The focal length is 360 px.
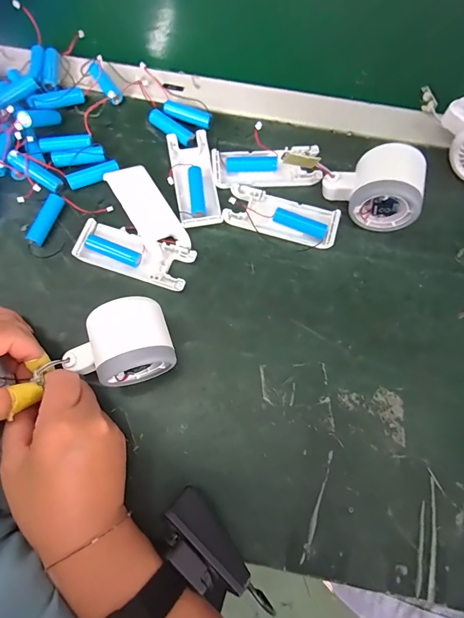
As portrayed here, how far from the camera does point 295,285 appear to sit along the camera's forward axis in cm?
33.3

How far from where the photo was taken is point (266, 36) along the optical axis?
648 millimetres

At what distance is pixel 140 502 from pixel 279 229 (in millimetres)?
262

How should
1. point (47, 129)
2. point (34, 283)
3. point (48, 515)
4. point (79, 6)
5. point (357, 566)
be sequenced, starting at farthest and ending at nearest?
point (79, 6), point (47, 129), point (34, 283), point (357, 566), point (48, 515)

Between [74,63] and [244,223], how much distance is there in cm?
26.0

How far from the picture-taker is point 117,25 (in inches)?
22.65

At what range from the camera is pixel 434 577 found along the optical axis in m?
0.26

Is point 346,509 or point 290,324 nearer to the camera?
point 346,509

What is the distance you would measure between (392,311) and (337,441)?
127 mm

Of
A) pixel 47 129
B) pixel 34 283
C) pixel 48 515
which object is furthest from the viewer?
pixel 47 129

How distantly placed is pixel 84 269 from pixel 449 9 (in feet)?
2.26

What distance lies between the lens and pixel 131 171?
35.2cm

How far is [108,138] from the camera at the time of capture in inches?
14.82

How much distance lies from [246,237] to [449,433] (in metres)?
0.24

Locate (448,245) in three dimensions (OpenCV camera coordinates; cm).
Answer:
(20.5, -5.9, 34.9)

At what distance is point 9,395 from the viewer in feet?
0.80

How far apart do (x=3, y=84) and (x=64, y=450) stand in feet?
1.21

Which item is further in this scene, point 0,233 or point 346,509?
point 0,233

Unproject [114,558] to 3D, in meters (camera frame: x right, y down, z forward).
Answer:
(-0.073, 0.156, 0.217)

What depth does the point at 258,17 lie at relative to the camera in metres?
0.62

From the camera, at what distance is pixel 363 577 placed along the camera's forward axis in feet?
0.84

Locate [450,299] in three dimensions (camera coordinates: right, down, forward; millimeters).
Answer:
(199, -8, 333)

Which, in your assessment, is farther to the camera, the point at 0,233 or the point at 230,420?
the point at 0,233
